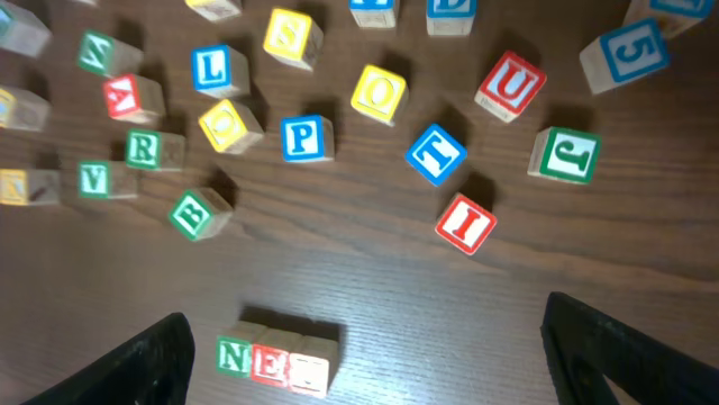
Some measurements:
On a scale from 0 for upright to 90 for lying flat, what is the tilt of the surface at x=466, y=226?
90 degrees

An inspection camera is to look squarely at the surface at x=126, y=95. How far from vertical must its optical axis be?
0 degrees

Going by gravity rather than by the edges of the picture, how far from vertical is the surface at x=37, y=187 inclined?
0 degrees

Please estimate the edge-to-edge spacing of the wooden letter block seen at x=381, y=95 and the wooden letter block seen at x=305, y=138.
2.0 centimeters

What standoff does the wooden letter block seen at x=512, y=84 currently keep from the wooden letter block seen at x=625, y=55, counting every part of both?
3.1 centimeters

